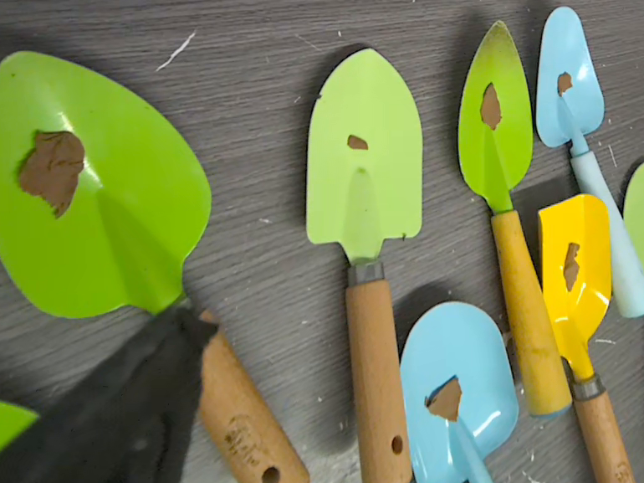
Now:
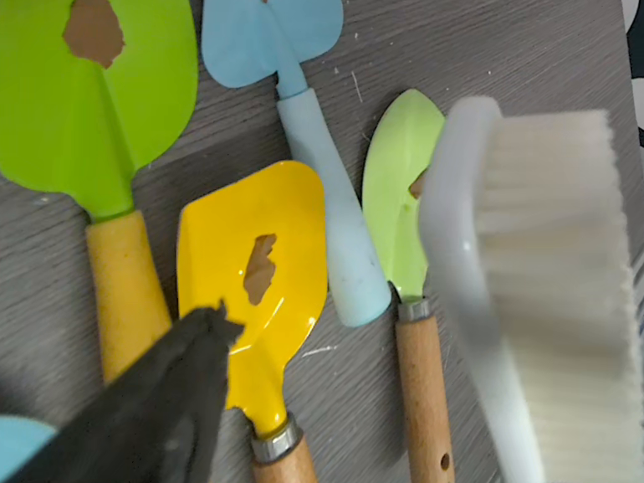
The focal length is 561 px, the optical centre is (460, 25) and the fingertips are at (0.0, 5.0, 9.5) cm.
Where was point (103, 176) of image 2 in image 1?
[497, 189]
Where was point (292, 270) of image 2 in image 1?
[589, 271]
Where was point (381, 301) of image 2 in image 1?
out of view
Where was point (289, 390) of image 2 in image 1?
[592, 359]
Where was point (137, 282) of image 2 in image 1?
[521, 250]
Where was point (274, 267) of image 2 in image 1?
[578, 267]
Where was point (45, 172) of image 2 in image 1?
[477, 183]
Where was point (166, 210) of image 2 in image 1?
[521, 218]
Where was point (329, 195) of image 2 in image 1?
[611, 221]
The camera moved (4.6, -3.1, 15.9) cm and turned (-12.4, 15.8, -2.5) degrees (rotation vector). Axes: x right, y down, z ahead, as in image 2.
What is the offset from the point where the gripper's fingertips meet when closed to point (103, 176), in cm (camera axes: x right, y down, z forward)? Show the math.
Match in image 1: (497, 189)
Lens distortion: small
Without the rotation = (497, 189) rotated by (12.4, -15.8, 2.5) degrees = (337, 63)
Parallax in x = 337 - 103 = 234 px
Pixels from centre = 337 - 460 = -123 px
Depth = (focal length * move right - pixels from centre * move ahead) / parallax = (561 * 4.6 - (-123) * 15.9) / 234 = (2580.6 - (-1955.7)) / 234 = 4536.3 / 234 = 19.4 cm
Right of the camera: about -12.4 cm
Down from the camera: about 4.9 cm
Offset = (right, down, depth) - fingertips = (-12.4, 4.9, 19.4) - (0.0, 5.0, 9.5) = (-12.4, -0.1, 9.9) cm
Between the fingers? no
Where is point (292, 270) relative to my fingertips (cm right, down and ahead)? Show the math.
Match in image 1: (589, 271)
Lens distortion: small
Without the rotation = (589, 271) rotated by (12.4, -15.8, 2.5) degrees = (421, 134)
Parallax in y = 134 - 270 = -136 px
Pixels from centre = 134 - 25 = 109 px
Depth = (focal length * move down - pixels from centre * move ahead) / parallax = (561 * (-3.1) - 109 * 15.9) / (-136) = (-1739.1 - 1733.1) / (-136) = -3472.2 / (-136) = 25.5 cm
Right of the camera: about -7.7 cm
Down from the camera: about 10.4 cm
Offset = (right, down, depth) - fingertips = (-7.7, 10.4, 25.5) - (0.0, 5.0, 9.5) = (-7.7, 5.4, 16.0) cm
Between the fingers? no
